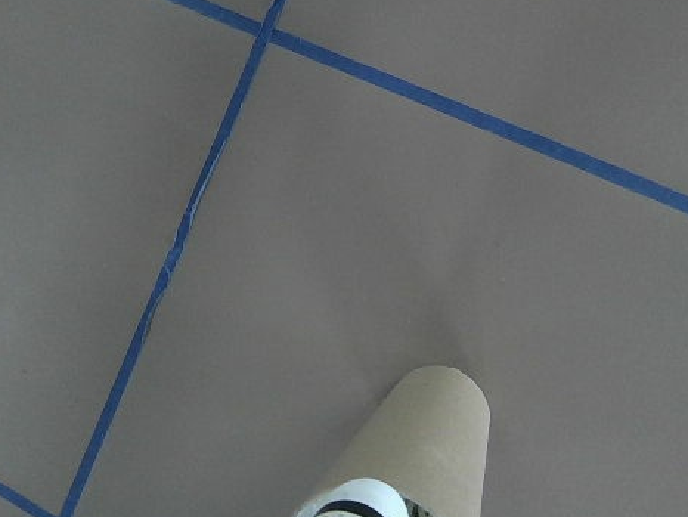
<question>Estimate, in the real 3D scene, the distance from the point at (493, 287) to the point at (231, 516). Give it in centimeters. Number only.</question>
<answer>24.4</answer>
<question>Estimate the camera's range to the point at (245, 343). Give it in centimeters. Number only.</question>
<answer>48.1</answer>
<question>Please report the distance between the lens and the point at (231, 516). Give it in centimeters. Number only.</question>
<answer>48.5</answer>
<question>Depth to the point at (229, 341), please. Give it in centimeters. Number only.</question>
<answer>48.4</answer>
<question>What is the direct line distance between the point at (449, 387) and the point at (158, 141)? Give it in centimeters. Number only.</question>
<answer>26.6</answer>
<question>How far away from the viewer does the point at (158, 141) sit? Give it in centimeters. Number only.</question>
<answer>49.5</answer>
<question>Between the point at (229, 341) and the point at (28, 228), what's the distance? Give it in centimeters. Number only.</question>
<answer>18.1</answer>
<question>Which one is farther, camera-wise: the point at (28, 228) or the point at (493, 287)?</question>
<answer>point at (28, 228)</answer>
